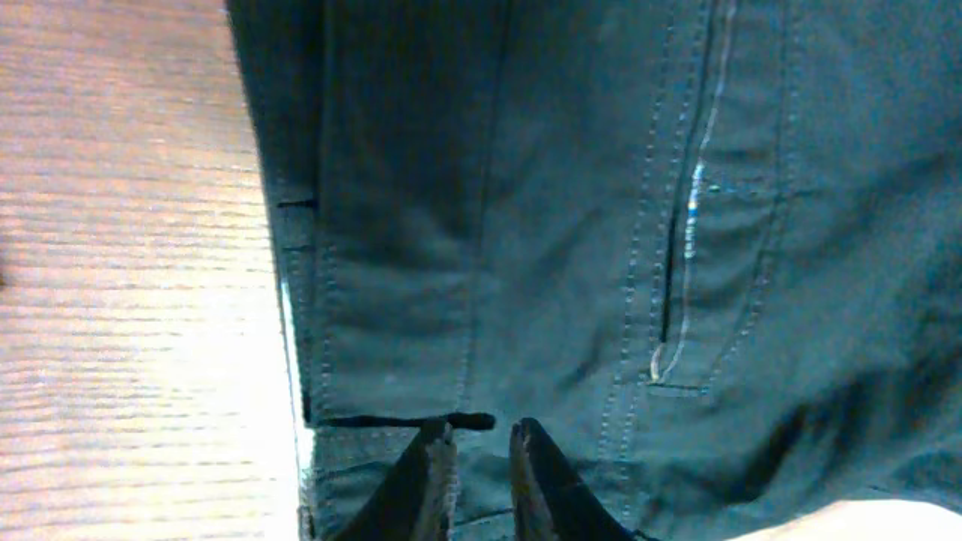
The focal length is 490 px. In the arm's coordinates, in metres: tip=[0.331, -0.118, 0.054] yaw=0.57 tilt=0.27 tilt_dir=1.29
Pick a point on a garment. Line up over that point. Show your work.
Garment: at (617, 196)
Going straight down, the gripper lands at: (441, 327)
Offset right in the picture ~ 0.054 m
Offset up in the picture ~ 0.040 m
Picture right, in the arm's axes = (cos(yaw), sin(yaw)) = (cos(0.57), sin(0.57)) = (0.842, 0.540)
Picture up, in the arm's axes = (-sin(yaw), cos(yaw)) = (-0.540, 0.842)
Move = offset right * picture right + offset up * picture up = 0.054 * (0.842, 0.540) + 0.040 * (-0.540, 0.842) = (0.024, 0.063) m
Goal = tip + move = (0.331, -0.118) + (0.024, 0.063) = (0.355, -0.055) m
Length of the move = sqrt(0.024**2 + 0.063**2) = 0.067 m
Lined up already (within 0.02 m)? 0.067 >= 0.02, so no
